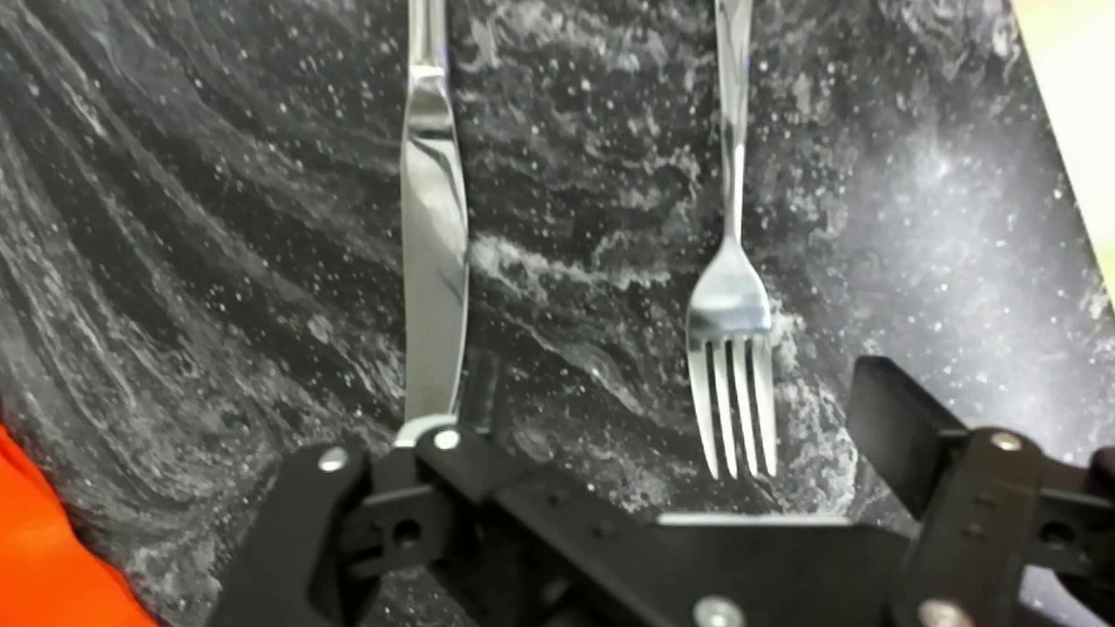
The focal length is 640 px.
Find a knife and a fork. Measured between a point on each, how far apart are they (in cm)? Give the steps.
Knife: at (435, 212), depth ≈ 19.6 cm
Fork: at (729, 303), depth ≈ 20.3 cm
Difference in the image plane ≈ 9.6 cm
Depth difference = 20.3 - 19.6 = 0.7 cm
Distance = √(difference in the image plane² + depth difference²) = √(9.6² + 0.7²) = 9.6 cm
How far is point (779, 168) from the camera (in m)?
0.196
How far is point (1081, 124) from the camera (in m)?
0.192
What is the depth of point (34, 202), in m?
0.203
